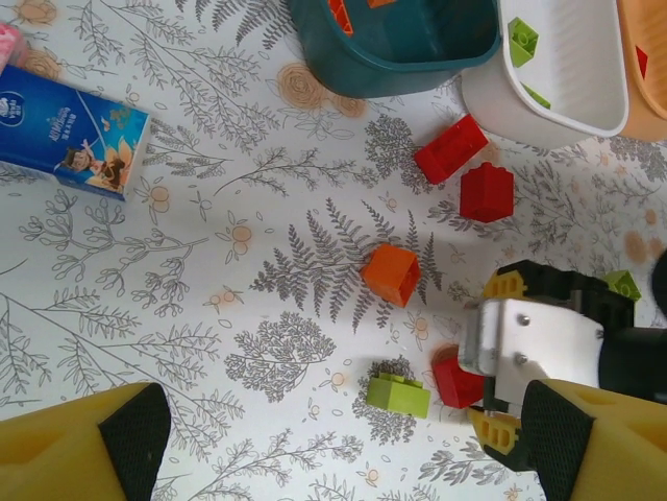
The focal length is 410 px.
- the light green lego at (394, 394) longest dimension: 0.04 metres.
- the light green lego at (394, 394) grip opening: 0.02 metres.
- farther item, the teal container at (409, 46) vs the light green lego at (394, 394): The teal container.
